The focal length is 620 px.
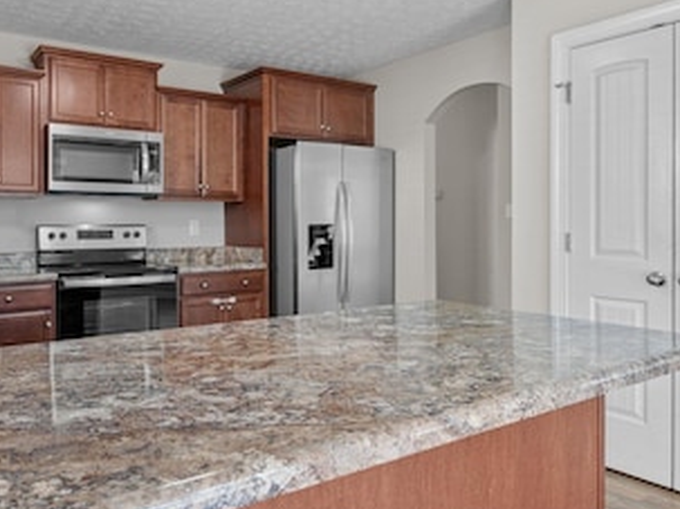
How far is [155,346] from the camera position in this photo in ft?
3.95

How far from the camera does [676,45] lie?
9.02 ft

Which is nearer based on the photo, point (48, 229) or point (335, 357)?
point (335, 357)

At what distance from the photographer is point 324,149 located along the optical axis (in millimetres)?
4406

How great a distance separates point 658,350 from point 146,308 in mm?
3151

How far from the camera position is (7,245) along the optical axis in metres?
3.87

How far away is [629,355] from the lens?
1185 mm

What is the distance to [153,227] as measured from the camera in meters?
4.49

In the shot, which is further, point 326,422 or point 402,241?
point 402,241

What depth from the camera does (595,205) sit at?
10.00ft

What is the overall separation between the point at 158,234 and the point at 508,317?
3.39 meters

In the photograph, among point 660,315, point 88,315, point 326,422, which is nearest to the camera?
point 326,422

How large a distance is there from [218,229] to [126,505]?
4409mm

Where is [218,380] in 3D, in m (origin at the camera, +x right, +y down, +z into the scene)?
(-0.19, 0.19, 0.96)

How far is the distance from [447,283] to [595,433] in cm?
439

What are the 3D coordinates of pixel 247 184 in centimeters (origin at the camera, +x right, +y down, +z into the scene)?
(-71, -52, 456)

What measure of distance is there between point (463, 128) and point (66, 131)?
3.54 metres

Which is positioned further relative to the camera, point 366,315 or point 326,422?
point 366,315

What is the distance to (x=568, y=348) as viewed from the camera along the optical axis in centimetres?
125

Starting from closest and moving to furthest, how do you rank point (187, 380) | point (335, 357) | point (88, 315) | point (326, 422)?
point (326, 422)
point (187, 380)
point (335, 357)
point (88, 315)

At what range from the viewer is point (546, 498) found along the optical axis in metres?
1.39

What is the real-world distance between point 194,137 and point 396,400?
12.3ft

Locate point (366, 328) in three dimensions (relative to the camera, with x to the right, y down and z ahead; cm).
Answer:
(5, 17, 145)
